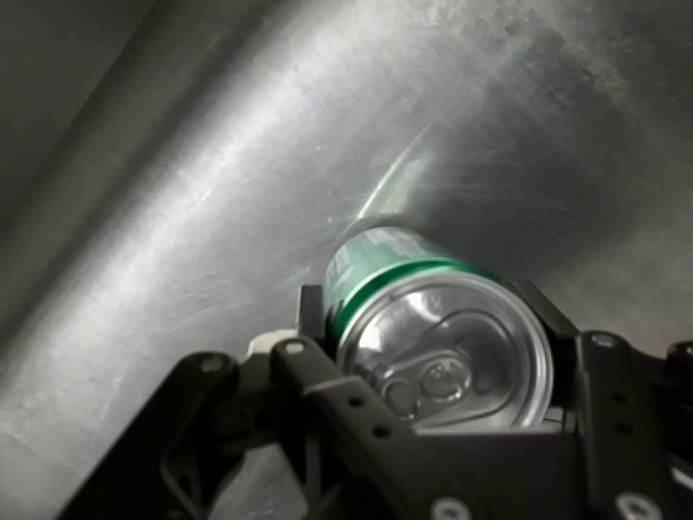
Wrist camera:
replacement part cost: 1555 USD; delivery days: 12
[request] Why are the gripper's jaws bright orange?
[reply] They aren't orange; they're black.
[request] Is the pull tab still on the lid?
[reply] Yes, the pull tab is still attached to the lid.
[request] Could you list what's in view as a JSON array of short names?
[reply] ["green drink can", "black gripper", "scratched metal surface"]
[request] Which would the camera see as farther away: the small green metal drink can at 429,326 or the spot at 613,299?
[reply] the spot at 613,299
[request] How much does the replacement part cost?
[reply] 1555 USD
